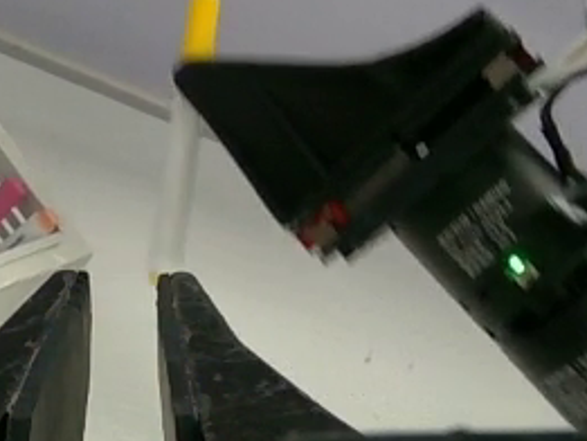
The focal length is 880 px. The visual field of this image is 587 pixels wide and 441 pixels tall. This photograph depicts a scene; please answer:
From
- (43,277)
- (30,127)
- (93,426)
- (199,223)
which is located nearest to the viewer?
(43,277)

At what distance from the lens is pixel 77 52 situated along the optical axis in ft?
2.497

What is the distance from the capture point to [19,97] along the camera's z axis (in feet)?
2.222

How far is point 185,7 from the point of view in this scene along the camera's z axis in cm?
74.4

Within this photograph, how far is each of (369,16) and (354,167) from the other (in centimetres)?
49.7

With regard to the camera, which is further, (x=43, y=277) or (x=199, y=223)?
(x=199, y=223)

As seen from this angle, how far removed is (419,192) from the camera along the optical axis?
0.295m

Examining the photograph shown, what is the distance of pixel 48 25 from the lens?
73.9 cm

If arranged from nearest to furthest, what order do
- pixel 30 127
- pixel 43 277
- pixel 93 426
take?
pixel 43 277 → pixel 93 426 → pixel 30 127

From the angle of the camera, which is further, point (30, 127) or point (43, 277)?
point (30, 127)

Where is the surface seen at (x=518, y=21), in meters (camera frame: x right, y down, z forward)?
(0.192, -0.173, 0.795)

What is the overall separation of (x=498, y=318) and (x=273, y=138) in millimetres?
98

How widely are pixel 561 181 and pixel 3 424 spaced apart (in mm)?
252

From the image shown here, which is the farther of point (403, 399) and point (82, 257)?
point (403, 399)

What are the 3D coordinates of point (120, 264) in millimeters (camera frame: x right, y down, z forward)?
(-125, 32, 625)

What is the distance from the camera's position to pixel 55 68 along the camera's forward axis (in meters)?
0.743

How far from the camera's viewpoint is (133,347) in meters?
0.585

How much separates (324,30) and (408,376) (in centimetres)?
30.1

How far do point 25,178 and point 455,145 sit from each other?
241mm

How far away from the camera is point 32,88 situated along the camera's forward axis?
69.3 cm

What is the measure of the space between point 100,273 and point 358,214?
34.6 centimetres

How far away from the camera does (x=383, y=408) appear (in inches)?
27.36

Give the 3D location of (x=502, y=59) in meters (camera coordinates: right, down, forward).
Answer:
(0.064, -0.051, 0.286)
